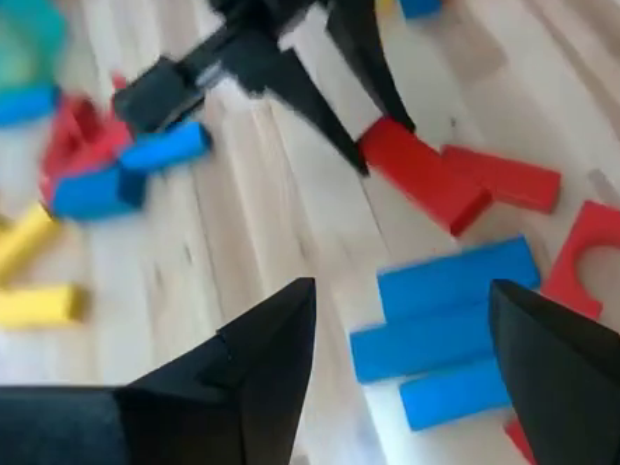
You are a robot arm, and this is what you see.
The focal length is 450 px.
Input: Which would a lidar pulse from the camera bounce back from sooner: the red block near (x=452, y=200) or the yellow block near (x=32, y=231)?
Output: The red block
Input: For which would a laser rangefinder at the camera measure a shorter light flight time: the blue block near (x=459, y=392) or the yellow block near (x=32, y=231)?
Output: The blue block
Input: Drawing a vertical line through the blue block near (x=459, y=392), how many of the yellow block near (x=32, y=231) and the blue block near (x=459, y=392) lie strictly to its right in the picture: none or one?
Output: None
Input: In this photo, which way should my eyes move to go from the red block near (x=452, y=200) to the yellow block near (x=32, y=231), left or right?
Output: Left
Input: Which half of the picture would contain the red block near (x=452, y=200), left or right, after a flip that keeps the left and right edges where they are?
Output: Right
